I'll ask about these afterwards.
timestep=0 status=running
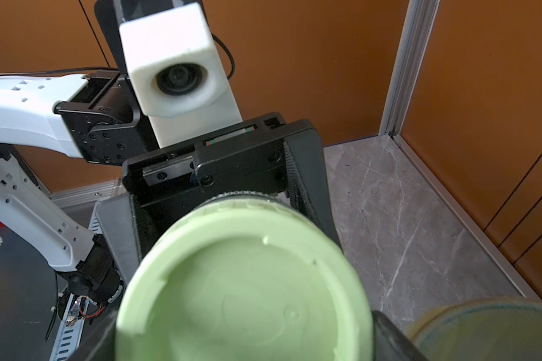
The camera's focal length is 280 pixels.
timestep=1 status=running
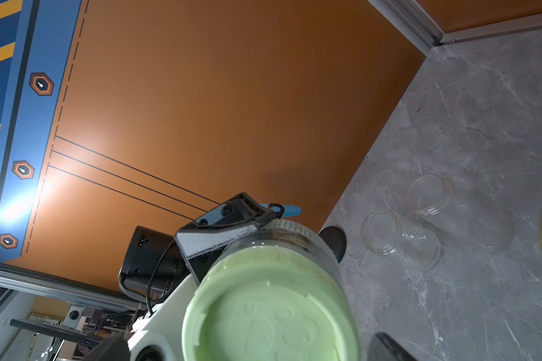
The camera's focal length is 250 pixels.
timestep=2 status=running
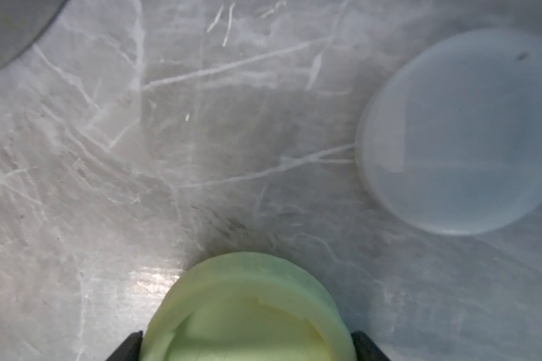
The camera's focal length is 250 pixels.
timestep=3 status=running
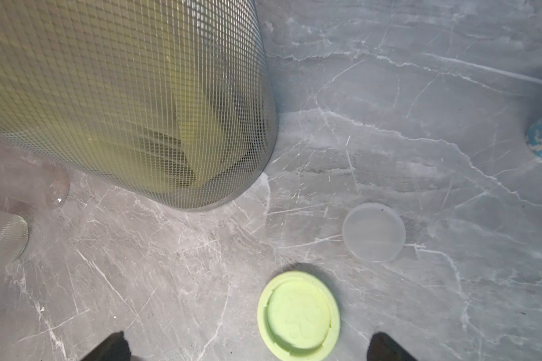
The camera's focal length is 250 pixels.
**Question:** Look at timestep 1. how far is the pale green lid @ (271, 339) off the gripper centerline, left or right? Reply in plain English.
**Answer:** I'd say 1.0 cm to the right.

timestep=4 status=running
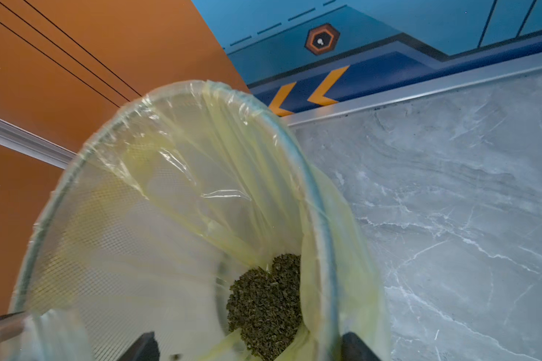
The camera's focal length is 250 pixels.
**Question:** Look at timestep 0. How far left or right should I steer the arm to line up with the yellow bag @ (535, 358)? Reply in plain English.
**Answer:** Around 25.5 cm to the right.

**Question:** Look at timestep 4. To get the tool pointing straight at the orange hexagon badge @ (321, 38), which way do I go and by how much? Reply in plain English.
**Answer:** Adjust 9.8 cm to the right and 12.8 cm up.

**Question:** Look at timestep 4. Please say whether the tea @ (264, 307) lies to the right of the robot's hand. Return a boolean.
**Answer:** True

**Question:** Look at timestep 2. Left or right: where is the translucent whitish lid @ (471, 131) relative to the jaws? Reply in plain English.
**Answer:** I'd say right.

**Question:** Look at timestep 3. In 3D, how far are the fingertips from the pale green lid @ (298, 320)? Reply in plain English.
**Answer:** 17.1 cm in a straight line.

